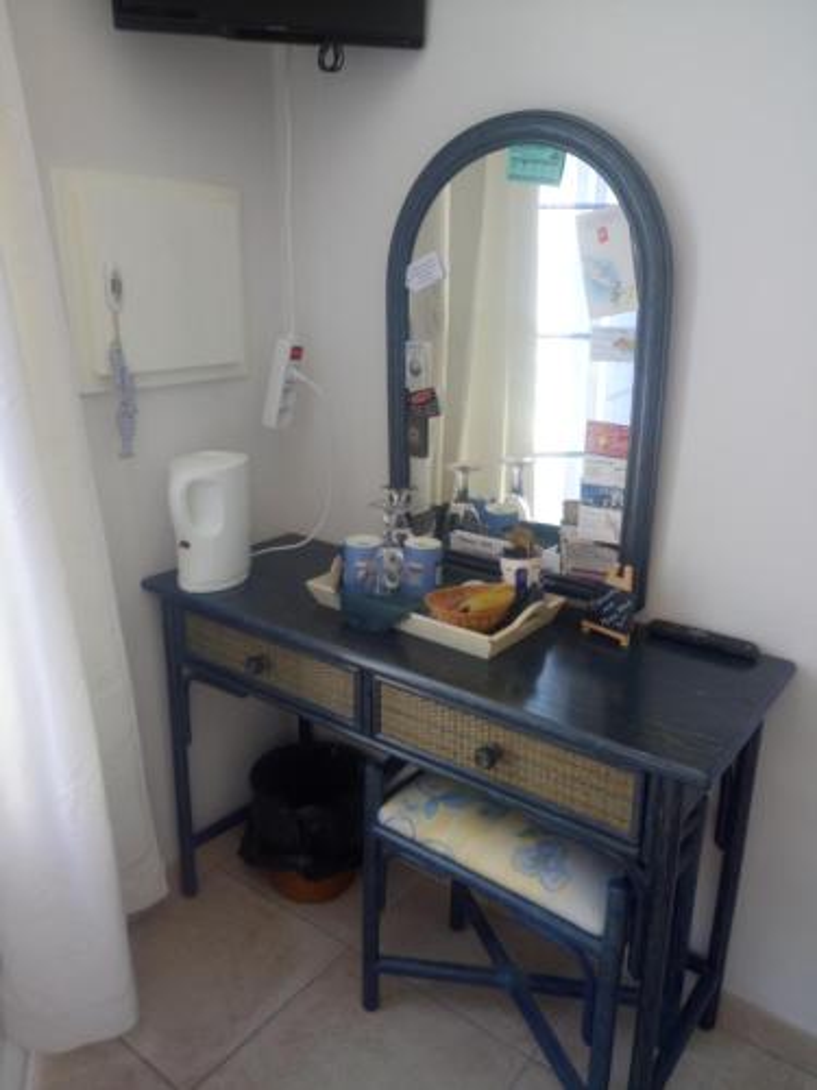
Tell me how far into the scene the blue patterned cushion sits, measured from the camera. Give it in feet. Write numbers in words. Five feet.
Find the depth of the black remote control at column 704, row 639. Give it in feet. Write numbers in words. Six feet.
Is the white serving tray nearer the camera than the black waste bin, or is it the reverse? The white serving tray.
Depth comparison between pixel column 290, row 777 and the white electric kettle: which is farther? Pixel column 290, row 777.
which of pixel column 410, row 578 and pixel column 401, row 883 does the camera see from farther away Pixel column 401, row 883.
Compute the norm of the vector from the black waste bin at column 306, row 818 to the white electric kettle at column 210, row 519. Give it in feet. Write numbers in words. Two feet.
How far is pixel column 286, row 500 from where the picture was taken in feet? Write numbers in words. Seven feet.
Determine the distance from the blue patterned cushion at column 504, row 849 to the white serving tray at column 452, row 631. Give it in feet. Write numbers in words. One foot.
